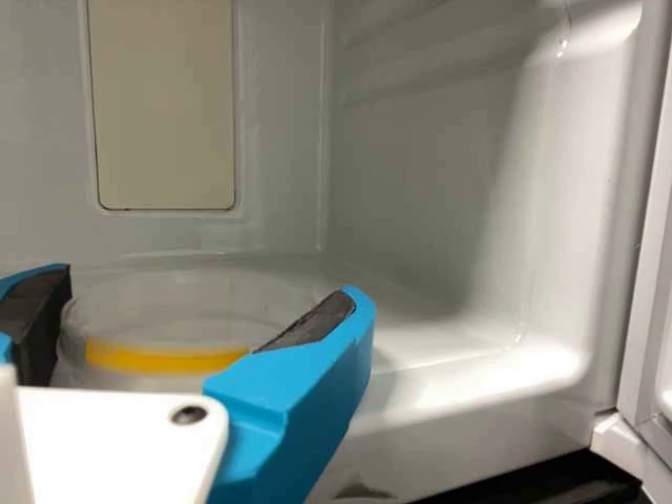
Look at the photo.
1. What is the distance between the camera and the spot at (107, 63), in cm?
33.1 cm
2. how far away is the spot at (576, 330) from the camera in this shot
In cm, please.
18.7 cm
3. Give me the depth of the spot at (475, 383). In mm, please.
175 mm
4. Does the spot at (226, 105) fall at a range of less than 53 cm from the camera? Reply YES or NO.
YES
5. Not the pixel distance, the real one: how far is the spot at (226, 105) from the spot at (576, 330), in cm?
29.3 cm
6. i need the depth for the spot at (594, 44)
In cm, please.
17.6 cm
